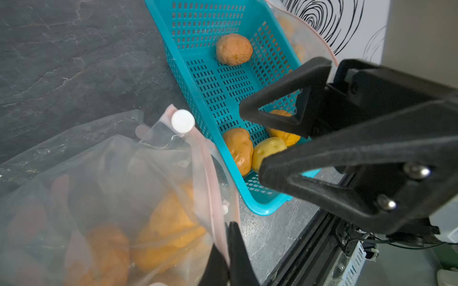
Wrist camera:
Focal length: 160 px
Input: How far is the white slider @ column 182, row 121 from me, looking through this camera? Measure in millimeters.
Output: 117 millimeters
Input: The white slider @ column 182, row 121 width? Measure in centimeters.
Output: 1.7 centimeters
